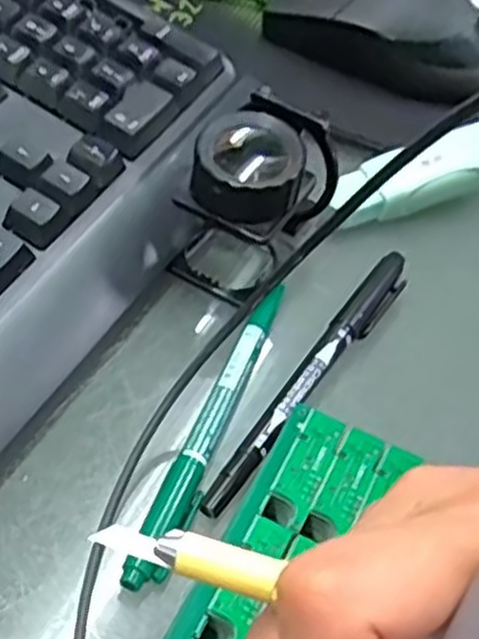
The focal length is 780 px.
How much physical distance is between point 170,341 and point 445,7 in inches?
8.41

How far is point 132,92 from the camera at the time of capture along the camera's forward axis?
1.132 ft

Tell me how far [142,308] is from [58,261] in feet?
0.129

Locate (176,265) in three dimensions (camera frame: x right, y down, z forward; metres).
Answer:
(-0.026, -0.020, 0.324)

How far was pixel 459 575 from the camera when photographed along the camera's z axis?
13.6 centimetres

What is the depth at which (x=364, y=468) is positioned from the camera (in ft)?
0.796

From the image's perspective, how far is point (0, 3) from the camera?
14.02 inches

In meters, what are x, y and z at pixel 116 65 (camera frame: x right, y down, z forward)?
(-0.053, -0.101, 0.350)

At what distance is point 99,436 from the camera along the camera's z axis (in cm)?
26.7

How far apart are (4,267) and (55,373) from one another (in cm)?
4.1

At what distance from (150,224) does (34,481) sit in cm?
11.6

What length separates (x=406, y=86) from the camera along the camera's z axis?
419 mm

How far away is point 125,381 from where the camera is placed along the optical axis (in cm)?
28.5

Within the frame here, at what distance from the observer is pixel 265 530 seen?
0.222 m

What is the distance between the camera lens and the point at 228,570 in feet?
0.492

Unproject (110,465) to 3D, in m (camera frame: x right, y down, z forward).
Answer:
(-0.044, 0.049, 0.260)

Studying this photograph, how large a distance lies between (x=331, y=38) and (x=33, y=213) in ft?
0.634
